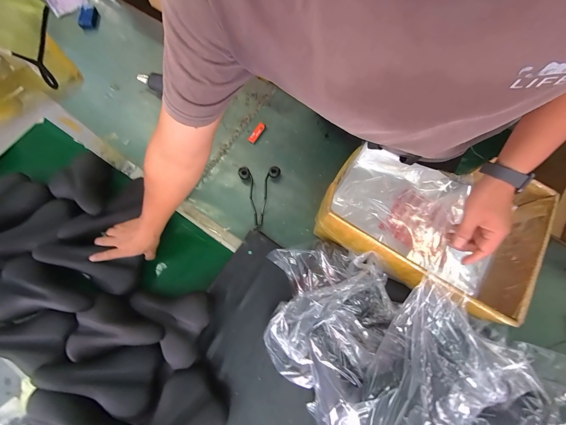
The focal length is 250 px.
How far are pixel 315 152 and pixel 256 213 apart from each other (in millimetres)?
268

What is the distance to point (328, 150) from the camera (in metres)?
0.784

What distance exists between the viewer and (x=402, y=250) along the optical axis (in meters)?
0.613

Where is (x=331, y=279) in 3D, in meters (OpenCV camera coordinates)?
(0.114, 0.158, 0.585)

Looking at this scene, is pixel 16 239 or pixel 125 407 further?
pixel 16 239

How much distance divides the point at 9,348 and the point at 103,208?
0.358m

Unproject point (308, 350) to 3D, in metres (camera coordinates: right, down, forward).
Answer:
(0.053, 0.289, 0.523)

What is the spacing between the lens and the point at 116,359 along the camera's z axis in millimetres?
563

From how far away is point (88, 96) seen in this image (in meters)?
0.846

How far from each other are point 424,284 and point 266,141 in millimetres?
589

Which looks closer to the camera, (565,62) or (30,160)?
(565,62)

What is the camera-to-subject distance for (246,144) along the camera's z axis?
808 mm

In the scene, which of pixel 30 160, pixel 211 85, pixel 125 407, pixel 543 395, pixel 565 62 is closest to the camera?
pixel 565 62

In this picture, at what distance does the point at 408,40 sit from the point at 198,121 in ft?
0.861

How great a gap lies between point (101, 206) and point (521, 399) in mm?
956

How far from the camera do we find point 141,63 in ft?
3.184

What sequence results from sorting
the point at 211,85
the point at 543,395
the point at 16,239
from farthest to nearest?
the point at 16,239 → the point at 543,395 → the point at 211,85

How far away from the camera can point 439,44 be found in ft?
0.685

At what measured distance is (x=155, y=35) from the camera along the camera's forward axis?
3.322 feet

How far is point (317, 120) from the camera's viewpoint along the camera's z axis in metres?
0.816

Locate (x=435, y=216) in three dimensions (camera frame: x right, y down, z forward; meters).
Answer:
(0.400, 0.011, 0.654)

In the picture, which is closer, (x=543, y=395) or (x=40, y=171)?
(x=543, y=395)

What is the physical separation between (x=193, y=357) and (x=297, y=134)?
67.3 cm
